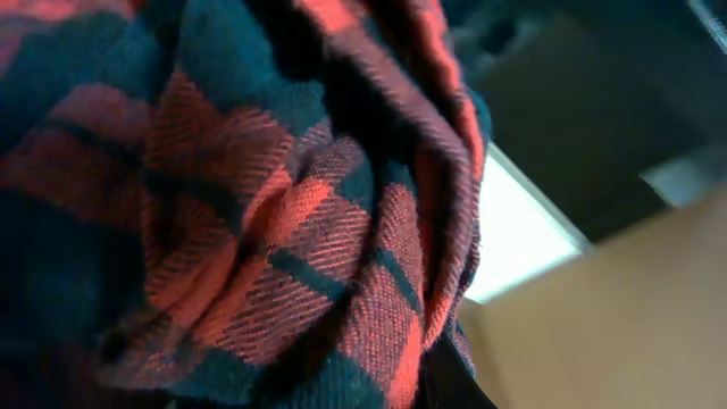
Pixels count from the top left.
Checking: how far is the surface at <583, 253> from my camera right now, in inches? 42.9
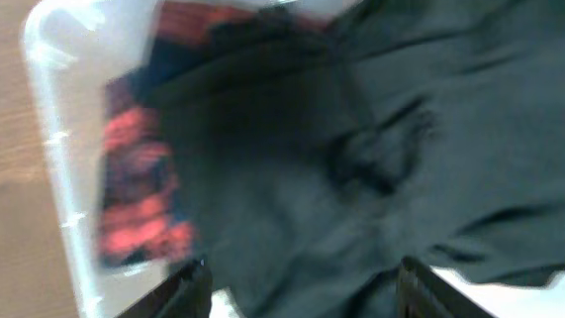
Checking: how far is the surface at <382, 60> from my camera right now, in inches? 8.0
